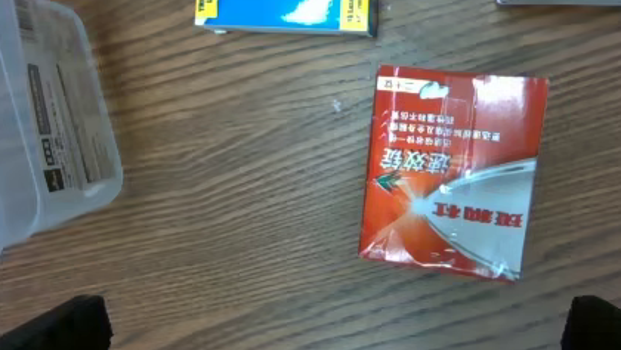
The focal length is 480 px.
1. What is the depth value of the spot at pixel (530, 273)?
[A] 22.7 cm [B] 82.7 cm [C] 43.3 cm
[A]
2. What is the depth value of the spot at pixel (250, 33)?
[A] 5.5 cm [B] 24.3 cm [C] 11.5 cm [D] 2.6 cm
[B]
3. What is the depth value of the spot at pixel (252, 192)?
[A] 25.5 cm [B] 12.1 cm [C] 8.3 cm [D] 17.5 cm
[A]
4. What is the depth value of the spot at pixel (200, 223)?
[A] 56.3 cm [B] 26.5 cm
[B]
5. What is the depth value of the spot at pixel (525, 316)?
[A] 5.2 cm [B] 11.0 cm [C] 23.0 cm [D] 2.5 cm
[C]
